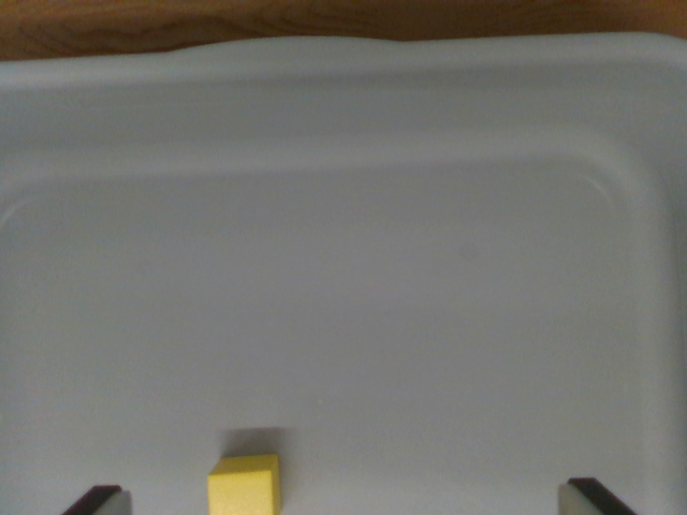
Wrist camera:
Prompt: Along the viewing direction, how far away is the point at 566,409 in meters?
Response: 0.497

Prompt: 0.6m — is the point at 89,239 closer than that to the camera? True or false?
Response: True.

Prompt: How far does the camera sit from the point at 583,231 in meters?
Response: 0.500

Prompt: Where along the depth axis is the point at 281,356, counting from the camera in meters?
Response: 0.498

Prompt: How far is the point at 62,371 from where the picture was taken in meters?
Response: 0.497

